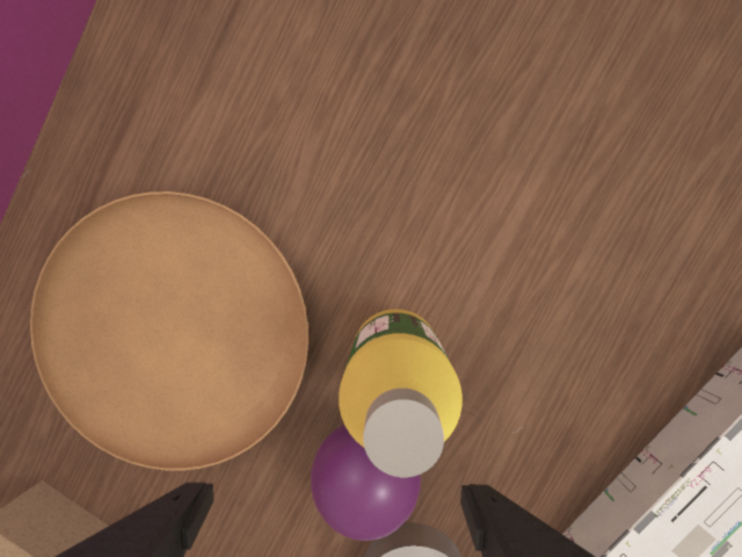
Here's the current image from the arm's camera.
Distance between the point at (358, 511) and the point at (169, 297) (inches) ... 7.1 inches
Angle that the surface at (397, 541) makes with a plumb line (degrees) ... 1 deg
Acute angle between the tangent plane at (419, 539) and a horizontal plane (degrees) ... 89 deg
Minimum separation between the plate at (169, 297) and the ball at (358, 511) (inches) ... 1.2 inches
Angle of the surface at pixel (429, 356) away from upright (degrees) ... 30 deg
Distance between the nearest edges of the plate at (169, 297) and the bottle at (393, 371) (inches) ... 1.1 inches
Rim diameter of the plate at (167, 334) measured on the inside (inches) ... 7.0 inches
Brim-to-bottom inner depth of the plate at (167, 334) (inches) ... 0.6 inches
